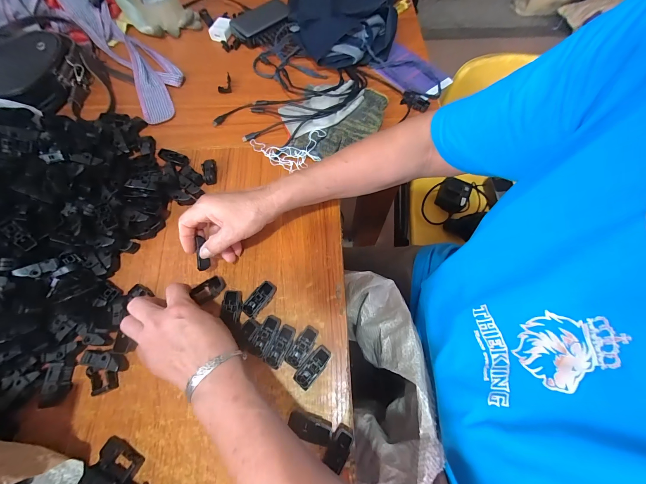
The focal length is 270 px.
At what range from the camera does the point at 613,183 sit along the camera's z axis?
0.604ft

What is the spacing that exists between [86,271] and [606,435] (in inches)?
21.41

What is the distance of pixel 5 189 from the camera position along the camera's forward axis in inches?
14.33

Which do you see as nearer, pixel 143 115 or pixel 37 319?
pixel 37 319

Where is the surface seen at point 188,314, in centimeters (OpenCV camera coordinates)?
(-14.0, 7.6, 28.6)

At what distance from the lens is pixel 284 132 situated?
0.49 m

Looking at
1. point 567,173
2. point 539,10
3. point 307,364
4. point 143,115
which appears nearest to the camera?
point 567,173

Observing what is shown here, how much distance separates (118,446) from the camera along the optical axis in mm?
312

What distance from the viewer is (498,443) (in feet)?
0.72

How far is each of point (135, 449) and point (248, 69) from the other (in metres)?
0.64

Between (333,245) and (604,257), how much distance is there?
0.929 feet

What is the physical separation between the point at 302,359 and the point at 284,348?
0.083ft

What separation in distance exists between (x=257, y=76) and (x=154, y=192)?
31.9 cm

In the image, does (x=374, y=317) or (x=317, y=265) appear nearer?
(x=317, y=265)

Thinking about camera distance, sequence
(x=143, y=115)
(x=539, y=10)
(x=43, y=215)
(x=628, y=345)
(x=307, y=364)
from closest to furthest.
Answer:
(x=628, y=345) < (x=307, y=364) < (x=43, y=215) < (x=143, y=115) < (x=539, y=10)

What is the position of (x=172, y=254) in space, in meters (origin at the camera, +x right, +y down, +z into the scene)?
(-0.223, 0.019, 0.408)

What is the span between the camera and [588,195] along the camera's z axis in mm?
198

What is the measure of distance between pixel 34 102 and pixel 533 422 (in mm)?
794

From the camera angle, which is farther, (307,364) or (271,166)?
(271,166)

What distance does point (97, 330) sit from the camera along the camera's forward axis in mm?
333

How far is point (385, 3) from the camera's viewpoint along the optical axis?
543mm

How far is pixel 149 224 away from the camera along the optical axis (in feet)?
1.31

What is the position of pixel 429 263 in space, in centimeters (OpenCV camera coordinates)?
(18.3, 3.6, 47.1)
